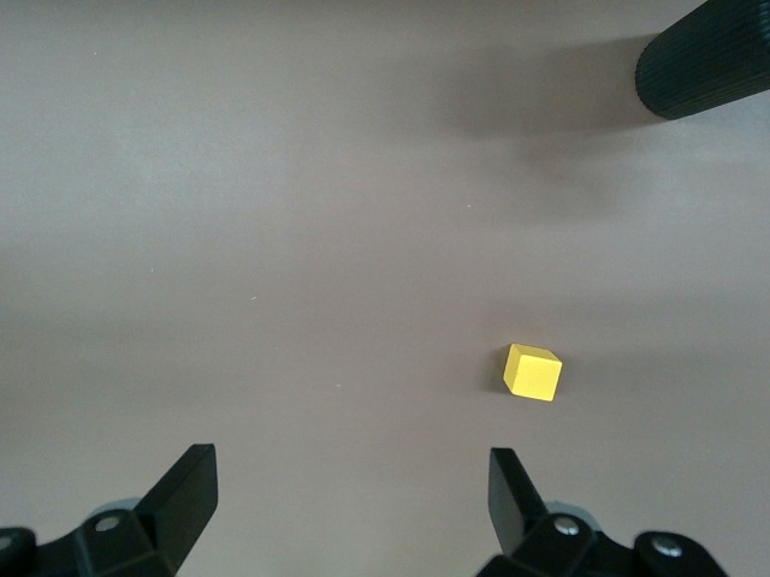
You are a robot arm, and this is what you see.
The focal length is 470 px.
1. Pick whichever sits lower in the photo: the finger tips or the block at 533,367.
the finger tips
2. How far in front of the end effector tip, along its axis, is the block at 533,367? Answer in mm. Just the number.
359
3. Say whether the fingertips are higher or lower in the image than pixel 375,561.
higher
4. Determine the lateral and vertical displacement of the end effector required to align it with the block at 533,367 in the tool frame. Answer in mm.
right 180 and down 70
